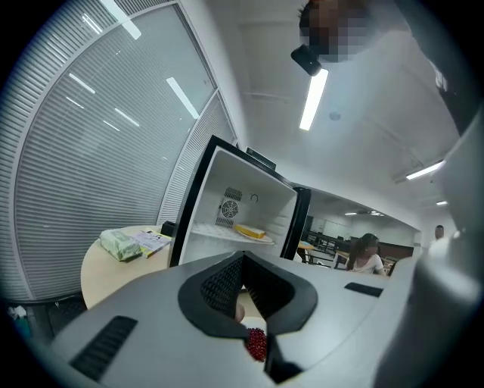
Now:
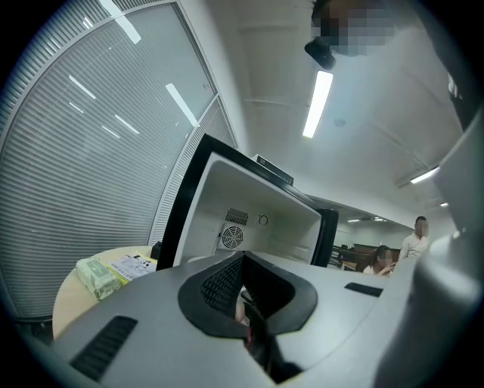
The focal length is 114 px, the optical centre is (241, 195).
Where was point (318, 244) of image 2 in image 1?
[294, 215]
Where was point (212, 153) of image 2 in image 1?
[217, 147]
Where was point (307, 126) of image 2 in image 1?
[303, 119]
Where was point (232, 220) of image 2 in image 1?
[230, 196]
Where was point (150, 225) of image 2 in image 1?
[157, 208]
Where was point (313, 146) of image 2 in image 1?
[310, 139]
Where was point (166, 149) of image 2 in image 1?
[172, 141]
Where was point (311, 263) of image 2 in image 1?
[289, 231]
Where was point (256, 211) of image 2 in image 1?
[249, 191]
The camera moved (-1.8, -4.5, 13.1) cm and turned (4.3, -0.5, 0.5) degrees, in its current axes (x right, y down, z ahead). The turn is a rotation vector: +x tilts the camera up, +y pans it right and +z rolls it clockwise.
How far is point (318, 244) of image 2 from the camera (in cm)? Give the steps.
In image 1: (294, 215)
Lens distortion: too large to triangulate
Depth ≈ 31.4 cm
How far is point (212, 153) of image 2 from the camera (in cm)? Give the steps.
In image 1: (217, 147)
Lens distortion: small
Corrected for the turn = (217, 147) rotated by (-4.3, 0.5, -0.5) degrees = (218, 157)
Shift in x = 218 − 212 = 6 px, too small to triangulate
Depth ≈ 16.2 cm
